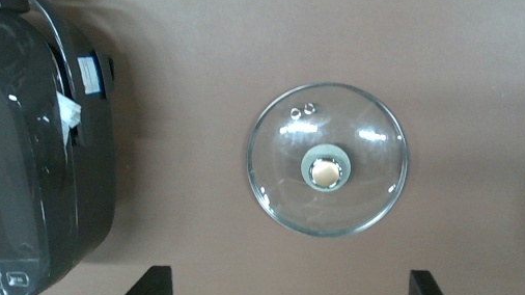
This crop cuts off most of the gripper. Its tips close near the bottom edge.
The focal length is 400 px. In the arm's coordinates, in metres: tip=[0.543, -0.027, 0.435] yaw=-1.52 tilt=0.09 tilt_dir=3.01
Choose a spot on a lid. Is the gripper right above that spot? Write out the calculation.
Lid: pixel (328, 160)
Going straight down, the gripper lands at: (314, 128)
Offset right in the picture: about 0.019 m
Offset up in the picture: about -0.038 m
Picture right, in the arm's axes = (cos(yaw), sin(yaw)) = (cos(-1.52), sin(-1.52)) = (0.051, -0.999)
Picture up, in the arm's axes = (-sin(yaw), cos(yaw)) = (0.999, 0.051)
Move = offset right * picture right + offset up * picture up = 0.019 * (0.051, -0.999) + (-0.038) * (0.999, 0.051) = (-0.037, -0.021) m
New position = tip + move = (0.543, -0.027) + (-0.037, -0.021) = (0.506, -0.048) m
Length of the move = sqrt((-0.037)^2 + (-0.021)^2) = 0.043 m
Lined up (within 0.02 m)? 0.043 >= 0.02, so no
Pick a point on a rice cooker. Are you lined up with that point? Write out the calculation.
Rice cooker: pixel (38, 177)
Going straight down, the gripper lands at: (314, 128)
Offset right in the picture: about -0.290 m
Offset up in the picture: about -0.018 m
Picture right, in the arm's axes = (cos(yaw), sin(yaw)) = (cos(-1.52), sin(-1.52)) = (0.051, -0.999)
Picture up, in the arm's axes = (-sin(yaw), cos(yaw)) = (0.999, 0.051)
Move = offset right * picture right + offset up * picture up = -0.290 * (0.051, -0.999) + (-0.018) * (0.999, 0.051) = (-0.033, 0.289) m
New position = tip + move = (0.543, -0.027) + (-0.033, 0.289) = (0.510, 0.262) m
Length of the move = sqrt((-0.033)^2 + 0.289^2) = 0.291 m
Lined up (within 0.02 m)? 0.291 >= 0.02, so no
